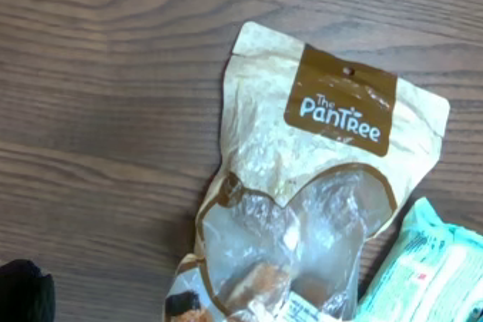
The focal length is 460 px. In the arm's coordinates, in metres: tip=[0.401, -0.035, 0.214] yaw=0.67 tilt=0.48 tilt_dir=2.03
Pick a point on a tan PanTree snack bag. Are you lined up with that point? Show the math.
Tan PanTree snack bag: pixel (334, 126)
Spot straight below the gripper: (234, 182)
Gap right in the image ≈ 0.061 m
Gap up in the image ≈ 0.036 m
Image right, in the arm's axes = (cos(yaw), sin(yaw)) = (cos(0.67), sin(0.67)) = (0.784, 0.621)
Image up, in the arm's axes = (-sin(yaw), cos(yaw)) = (-0.621, 0.784)
Move = gap right × image right + gap up × image up = 0.061 × (0.784, 0.621) + 0.036 × (-0.621, 0.784) = (0.025, 0.066) m
Goal = tip + move = (0.401, -0.035) + (0.025, 0.066) = (0.426, 0.031) m
Length of the move = √(0.025² + 0.066²) = 0.071 m
Lined up (within 0.02 m)? 0.071 ≥ 0.02, so no
